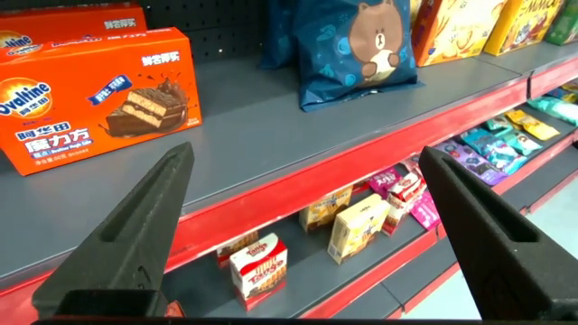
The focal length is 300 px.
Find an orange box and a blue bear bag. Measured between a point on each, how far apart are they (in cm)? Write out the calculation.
Orange box: at (99, 93), depth ≈ 28.1 cm
Blue bear bag: at (349, 32), depth ≈ 37.5 cm
Offset in the image plane ≈ 27.3 cm
Depth offset = 37.5 − 28.1 = 9.4 cm
Straight-line distance = √(offset in the image plane² + depth offset²) = √(27.3² + 9.4²) = 28.9 cm
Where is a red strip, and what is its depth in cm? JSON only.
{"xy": [338, 301], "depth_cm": 65.5}
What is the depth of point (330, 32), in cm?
37.9
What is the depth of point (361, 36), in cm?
37.8
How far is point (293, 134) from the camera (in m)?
0.348
